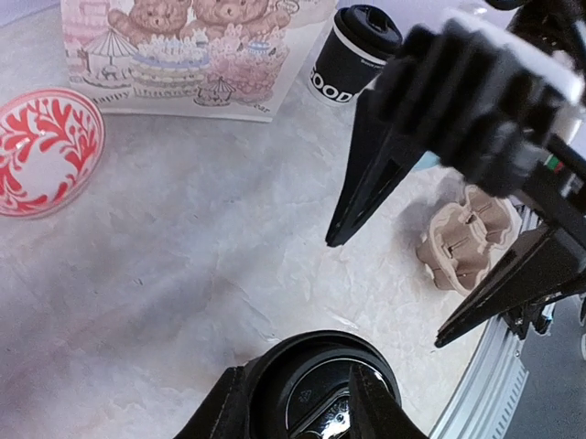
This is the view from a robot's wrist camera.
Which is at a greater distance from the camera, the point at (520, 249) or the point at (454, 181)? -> the point at (454, 181)
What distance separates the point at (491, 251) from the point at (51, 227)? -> approximately 46.9 centimeters
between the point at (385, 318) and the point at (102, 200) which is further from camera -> the point at (385, 318)
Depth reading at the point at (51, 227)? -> approximately 21.1 centimeters
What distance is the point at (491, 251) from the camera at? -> approximately 35.6 centimeters
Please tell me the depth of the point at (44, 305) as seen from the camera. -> approximately 18.8 centimeters
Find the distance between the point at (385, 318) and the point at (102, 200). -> approximately 28.3 centimeters
